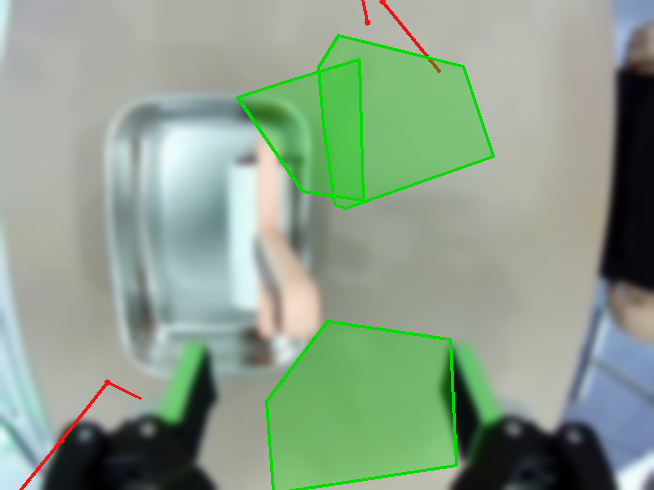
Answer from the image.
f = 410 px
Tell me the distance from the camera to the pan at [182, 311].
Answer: 31.1 centimeters
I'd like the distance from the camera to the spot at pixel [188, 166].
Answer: 28.8 centimeters
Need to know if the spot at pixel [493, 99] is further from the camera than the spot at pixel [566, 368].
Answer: no
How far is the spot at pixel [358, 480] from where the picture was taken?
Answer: 39.6 centimeters
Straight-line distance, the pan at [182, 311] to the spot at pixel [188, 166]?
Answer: 11.3 centimeters
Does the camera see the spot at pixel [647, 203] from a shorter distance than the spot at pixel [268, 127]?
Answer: no
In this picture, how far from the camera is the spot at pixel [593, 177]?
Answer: 37.3 centimeters
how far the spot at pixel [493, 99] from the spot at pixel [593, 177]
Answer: 15.5 centimeters
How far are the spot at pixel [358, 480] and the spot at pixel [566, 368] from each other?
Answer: 27.8 centimeters
